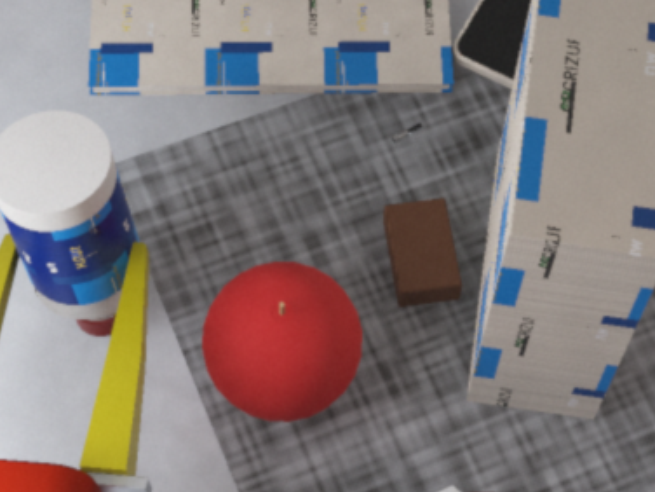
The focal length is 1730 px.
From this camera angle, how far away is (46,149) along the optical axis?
31.57 inches

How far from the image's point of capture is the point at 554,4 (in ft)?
2.541

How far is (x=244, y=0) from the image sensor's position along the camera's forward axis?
39.38 inches

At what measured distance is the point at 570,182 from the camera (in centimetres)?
73.6

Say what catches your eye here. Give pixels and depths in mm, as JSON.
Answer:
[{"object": "bottle", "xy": [65, 213], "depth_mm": 786}, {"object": "block", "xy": [422, 252], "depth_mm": 923}]

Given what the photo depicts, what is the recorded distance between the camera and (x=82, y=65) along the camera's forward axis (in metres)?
0.993

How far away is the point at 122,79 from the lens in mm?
977

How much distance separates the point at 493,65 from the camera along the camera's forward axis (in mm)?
987

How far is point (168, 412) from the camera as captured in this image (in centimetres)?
90.6
